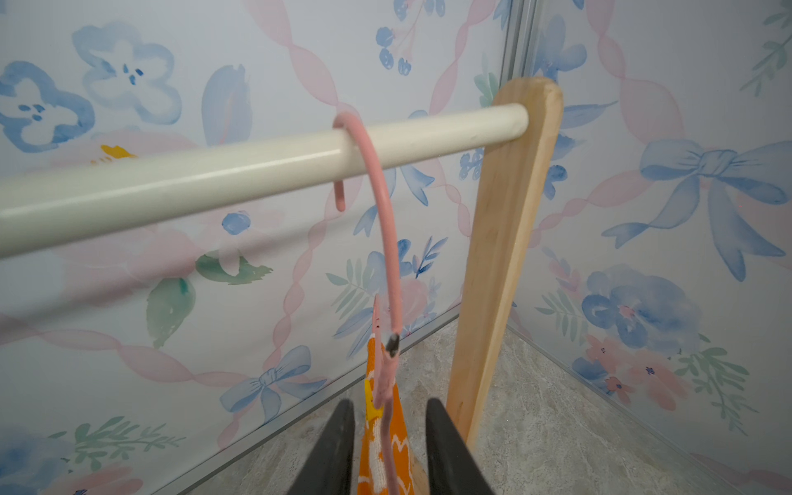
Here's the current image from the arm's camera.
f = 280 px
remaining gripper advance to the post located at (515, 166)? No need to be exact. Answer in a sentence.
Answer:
Ignoring sideways offset, the post located at (515, 166) is ahead of the fingertips along the tool axis by 0.06 m.
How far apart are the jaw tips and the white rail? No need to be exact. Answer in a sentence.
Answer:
The distance separating the white rail from the fingertips is 0.10 m.
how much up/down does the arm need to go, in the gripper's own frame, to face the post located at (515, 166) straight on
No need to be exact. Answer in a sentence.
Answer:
In the gripper frame, the vertical correction needed to align with the post located at (515, 166) is 0.07 m up.
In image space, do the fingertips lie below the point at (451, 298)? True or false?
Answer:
True.
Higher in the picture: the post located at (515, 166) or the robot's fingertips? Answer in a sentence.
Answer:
In the picture, the post located at (515, 166) appears higher than the robot's fingertips.
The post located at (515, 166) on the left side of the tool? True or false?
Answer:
false
